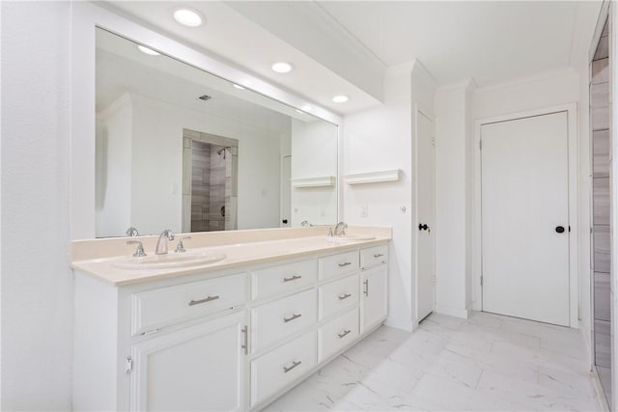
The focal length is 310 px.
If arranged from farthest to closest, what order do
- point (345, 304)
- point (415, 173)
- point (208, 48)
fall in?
point (415, 173)
point (345, 304)
point (208, 48)

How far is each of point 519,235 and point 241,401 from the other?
116 inches

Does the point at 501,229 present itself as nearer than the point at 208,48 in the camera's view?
No

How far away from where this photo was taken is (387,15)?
2.03 m

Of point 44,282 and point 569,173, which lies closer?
point 44,282

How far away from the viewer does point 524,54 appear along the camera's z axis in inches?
100

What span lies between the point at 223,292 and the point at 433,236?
2461mm

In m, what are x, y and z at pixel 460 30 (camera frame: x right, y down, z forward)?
(1.09, -1.26, 2.20)

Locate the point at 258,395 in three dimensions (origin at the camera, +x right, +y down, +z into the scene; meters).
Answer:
(-0.25, 0.94, 1.52)

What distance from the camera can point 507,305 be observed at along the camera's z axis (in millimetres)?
3070

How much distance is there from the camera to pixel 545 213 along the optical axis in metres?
2.90

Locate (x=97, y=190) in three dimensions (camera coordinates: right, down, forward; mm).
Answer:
(-1005, -73, 1448)

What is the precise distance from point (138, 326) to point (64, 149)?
0.87 m

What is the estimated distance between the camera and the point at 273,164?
8.09 feet

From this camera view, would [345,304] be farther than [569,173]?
No

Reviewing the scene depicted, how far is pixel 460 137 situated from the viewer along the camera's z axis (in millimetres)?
3074

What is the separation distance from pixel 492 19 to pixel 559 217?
1.91 meters

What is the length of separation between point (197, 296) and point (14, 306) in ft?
2.35

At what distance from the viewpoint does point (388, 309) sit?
2777mm

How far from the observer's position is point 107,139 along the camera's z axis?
4.93 ft

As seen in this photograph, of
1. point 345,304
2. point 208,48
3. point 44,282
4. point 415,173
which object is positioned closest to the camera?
point 44,282

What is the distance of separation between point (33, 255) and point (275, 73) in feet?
5.66

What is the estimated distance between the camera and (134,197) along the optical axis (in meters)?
1.65
